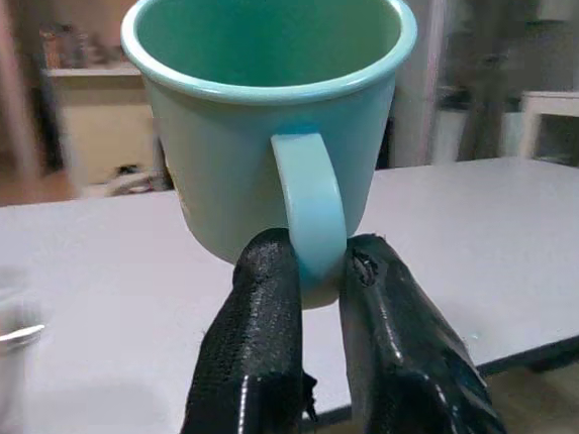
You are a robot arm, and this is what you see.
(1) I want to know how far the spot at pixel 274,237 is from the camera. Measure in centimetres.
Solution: 8.6
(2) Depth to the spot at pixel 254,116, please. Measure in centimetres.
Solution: 9.0
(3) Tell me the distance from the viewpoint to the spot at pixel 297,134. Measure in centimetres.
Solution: 9.4
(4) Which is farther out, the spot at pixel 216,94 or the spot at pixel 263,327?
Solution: spot at pixel 216,94
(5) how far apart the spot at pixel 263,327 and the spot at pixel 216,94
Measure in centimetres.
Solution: 5.1
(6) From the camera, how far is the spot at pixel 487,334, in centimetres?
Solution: 41.3
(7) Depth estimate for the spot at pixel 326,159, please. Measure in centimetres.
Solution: 8.9
